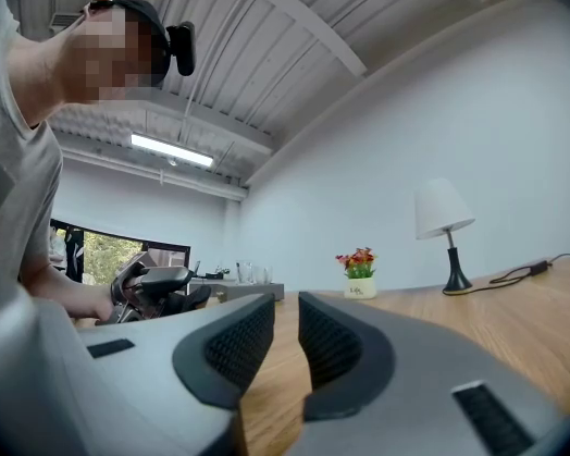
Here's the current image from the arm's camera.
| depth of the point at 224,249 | 3.42 meters |
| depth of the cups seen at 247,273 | 0.62 meters |
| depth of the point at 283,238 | 2.13 meters |
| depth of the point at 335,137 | 1.58 meters |
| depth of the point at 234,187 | 3.25 meters |
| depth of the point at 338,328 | 0.07 meters |
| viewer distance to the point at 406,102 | 0.96 meters |
